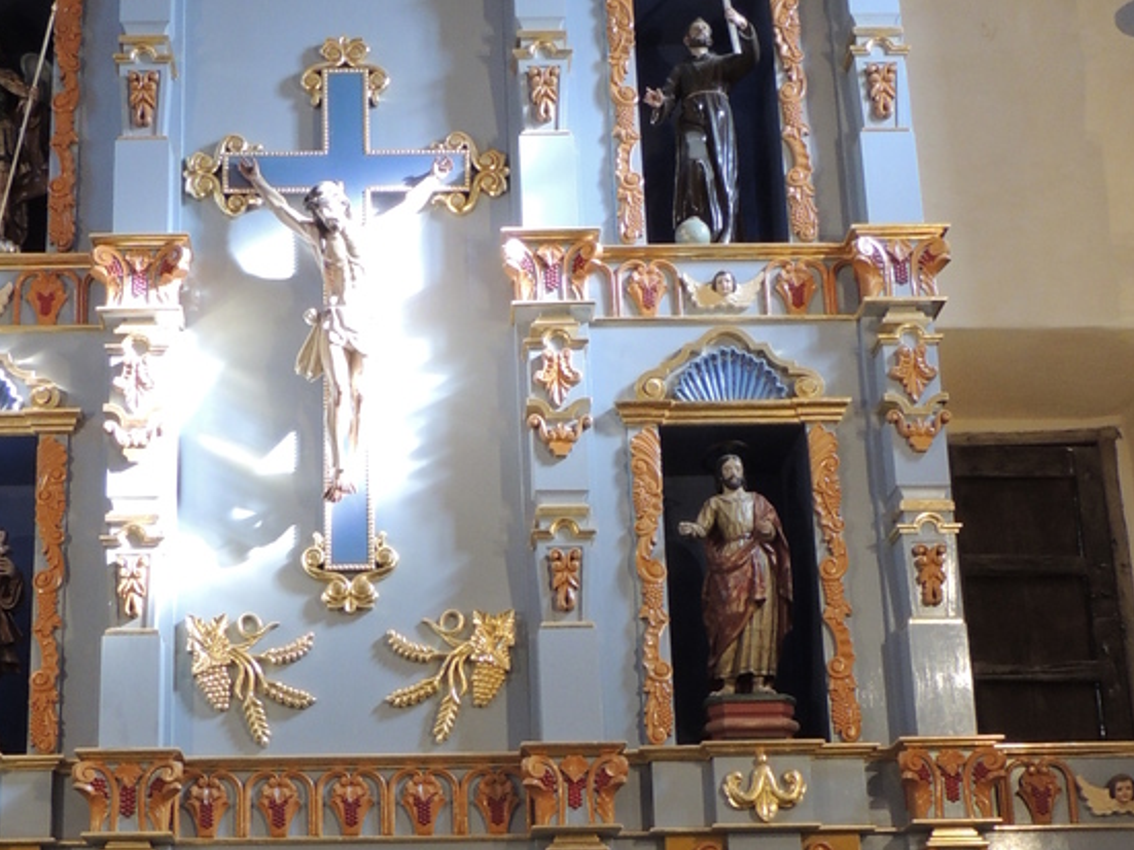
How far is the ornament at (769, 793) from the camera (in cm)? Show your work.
Opposite edges: (729, 772), (794, 807)
Physical size ≈ 25.9 cm
Size in pixels = √((794 − 729)² + (807 − 772)²) = 74 px
Focal length ≈ 1830 px
Distance = focal length × physical size ÷ size in pixels = 1830 × 25.9 ÷ 74 = 640.5 cm
